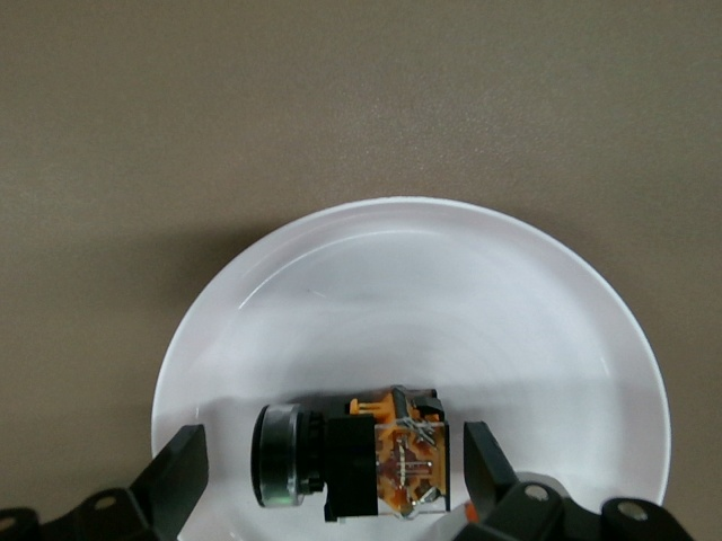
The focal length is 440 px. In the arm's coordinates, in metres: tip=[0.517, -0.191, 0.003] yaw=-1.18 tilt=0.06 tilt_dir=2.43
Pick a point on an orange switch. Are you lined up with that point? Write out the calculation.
Orange switch: pixel (352, 460)
Going straight down, the gripper lands at: (334, 430)
Gap right in the image ≈ 0.008 m
Gap up in the image ≈ -0.002 m
Image right, in the arm's axes = (cos(yaw), sin(yaw)) = (cos(-1.18), sin(-1.18)) = (0.381, -0.925)
Image up, in the arm's axes = (-sin(yaw), cos(yaw)) = (0.925, 0.381)
Move = gap right × image right + gap up × image up = 0.008 × (0.381, -0.925) + (-0.002) × (0.925, 0.381) = (0.001, -0.008) m
Target = tip + move = (0.517, -0.191) + (0.001, -0.008) = (0.518, -0.199) m
Length of the move = √(0.001² + (-0.008)²) = 0.008 m
Lined up (within 0.02 m)? 0.008 < 0.02, so yes
